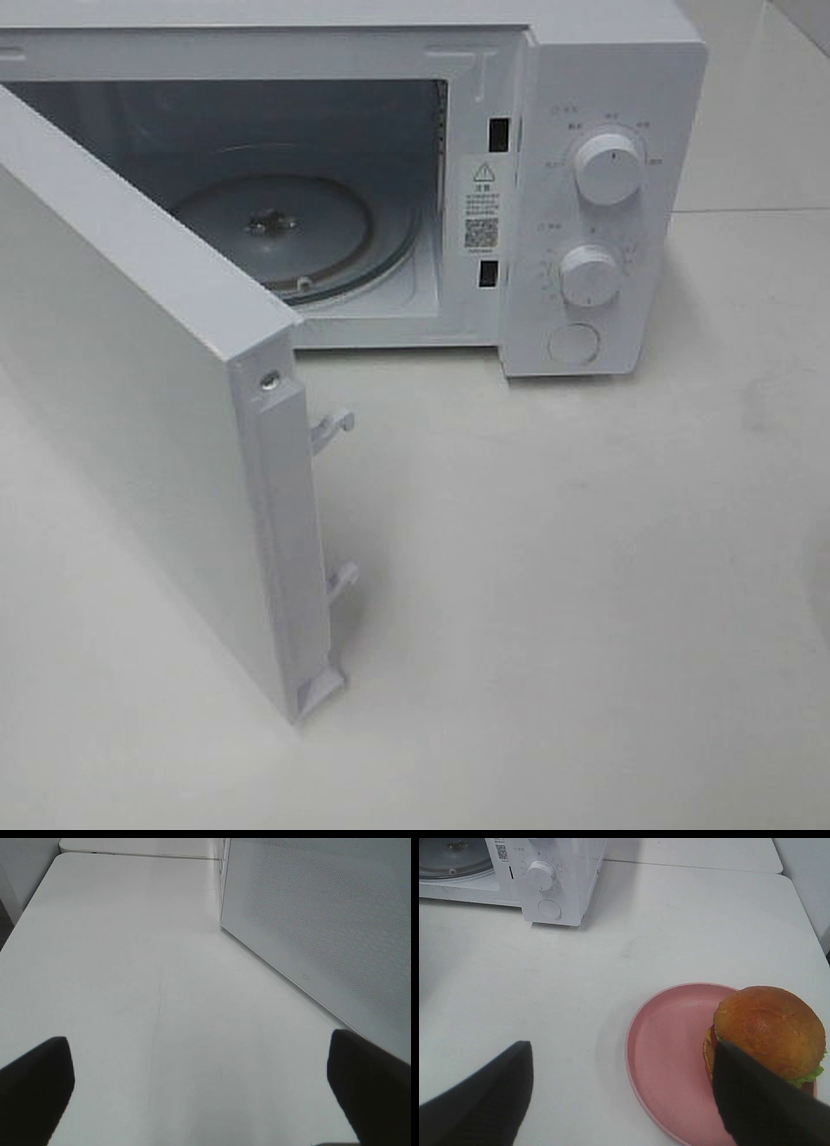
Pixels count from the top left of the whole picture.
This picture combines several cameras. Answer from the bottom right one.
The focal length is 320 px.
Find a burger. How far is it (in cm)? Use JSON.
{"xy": [769, 1028], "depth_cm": 27.3}
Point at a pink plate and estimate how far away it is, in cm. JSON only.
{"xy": [666, 1056], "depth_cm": 38.3}
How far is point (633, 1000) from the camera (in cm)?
44.4
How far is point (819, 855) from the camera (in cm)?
57.6
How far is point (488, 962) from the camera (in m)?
0.486
